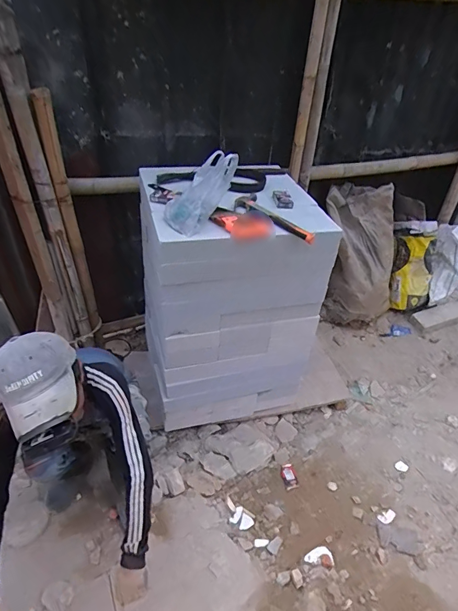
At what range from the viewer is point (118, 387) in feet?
3.755

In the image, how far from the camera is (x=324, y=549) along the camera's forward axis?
4.800 ft

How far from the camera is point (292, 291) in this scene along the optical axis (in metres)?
1.482

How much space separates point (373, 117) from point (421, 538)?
209.1 centimetres

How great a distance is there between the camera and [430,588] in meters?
1.399

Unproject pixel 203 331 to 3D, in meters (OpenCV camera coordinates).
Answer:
(-0.094, 0.098, 1.476)

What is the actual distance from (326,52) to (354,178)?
72.2 centimetres

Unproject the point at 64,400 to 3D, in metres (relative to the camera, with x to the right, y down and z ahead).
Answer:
(-0.355, 0.204, 0.857)

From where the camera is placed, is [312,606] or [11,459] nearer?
[11,459]

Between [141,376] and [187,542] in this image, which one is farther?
[141,376]

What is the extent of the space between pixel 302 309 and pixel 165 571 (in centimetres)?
104.8

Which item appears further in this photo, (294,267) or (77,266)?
(77,266)

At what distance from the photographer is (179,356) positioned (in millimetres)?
1510

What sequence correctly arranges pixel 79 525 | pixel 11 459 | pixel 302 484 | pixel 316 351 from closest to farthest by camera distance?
pixel 11 459 → pixel 79 525 → pixel 302 484 → pixel 316 351

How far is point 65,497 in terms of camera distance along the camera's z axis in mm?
1525

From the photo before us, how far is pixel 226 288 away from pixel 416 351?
5.150ft

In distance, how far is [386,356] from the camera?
2349mm

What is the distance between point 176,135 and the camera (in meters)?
1.969

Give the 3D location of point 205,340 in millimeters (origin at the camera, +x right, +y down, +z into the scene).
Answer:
(-90, 133, 1501)

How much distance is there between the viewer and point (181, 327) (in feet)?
4.726

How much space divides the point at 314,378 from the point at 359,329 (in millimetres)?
599

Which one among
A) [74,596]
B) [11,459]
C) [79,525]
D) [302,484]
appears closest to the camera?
[11,459]

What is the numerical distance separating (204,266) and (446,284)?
6.591 feet
